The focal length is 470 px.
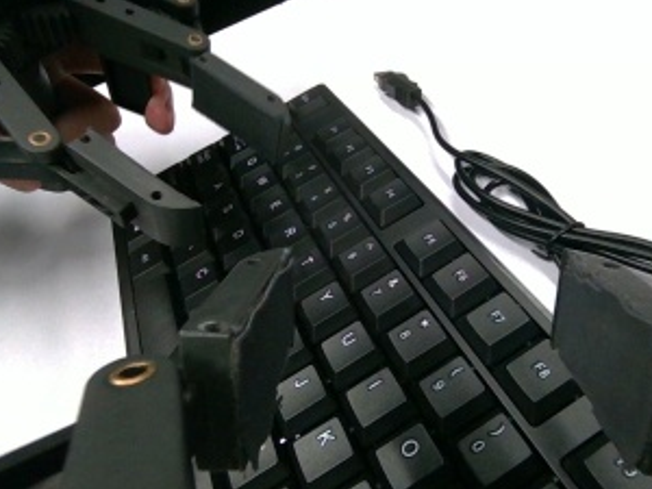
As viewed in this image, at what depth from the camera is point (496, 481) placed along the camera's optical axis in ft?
0.348

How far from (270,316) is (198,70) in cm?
12.7

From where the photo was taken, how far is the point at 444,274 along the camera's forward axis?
147mm

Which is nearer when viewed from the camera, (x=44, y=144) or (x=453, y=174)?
(x=44, y=144)

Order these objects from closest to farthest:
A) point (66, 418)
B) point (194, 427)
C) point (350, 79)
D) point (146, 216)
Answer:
1. point (194, 427)
2. point (146, 216)
3. point (66, 418)
4. point (350, 79)

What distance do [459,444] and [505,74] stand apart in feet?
0.651

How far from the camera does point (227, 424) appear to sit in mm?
66

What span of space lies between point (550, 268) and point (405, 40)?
0.197m

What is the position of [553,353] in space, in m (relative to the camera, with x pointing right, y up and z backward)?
(0.060, -0.029, -0.118)

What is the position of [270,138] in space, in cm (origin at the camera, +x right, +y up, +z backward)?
(-2.0, 3.9, -17.5)

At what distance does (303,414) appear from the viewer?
136mm

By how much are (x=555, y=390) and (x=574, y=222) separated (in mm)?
66

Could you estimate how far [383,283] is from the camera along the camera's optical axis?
0.505 feet

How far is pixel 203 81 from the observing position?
0.580ft

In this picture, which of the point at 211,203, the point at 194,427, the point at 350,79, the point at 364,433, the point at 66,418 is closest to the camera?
the point at 194,427

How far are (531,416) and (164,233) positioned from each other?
0.118 meters

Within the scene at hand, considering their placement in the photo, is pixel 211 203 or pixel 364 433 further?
pixel 211 203

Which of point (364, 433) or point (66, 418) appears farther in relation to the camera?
point (66, 418)

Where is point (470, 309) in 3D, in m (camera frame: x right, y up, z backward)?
(0.044, -0.020, -0.140)

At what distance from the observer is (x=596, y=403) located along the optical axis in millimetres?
77

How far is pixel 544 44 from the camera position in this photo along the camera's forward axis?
247mm

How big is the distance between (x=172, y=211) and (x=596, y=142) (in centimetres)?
17.0

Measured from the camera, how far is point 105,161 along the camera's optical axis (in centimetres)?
14.0
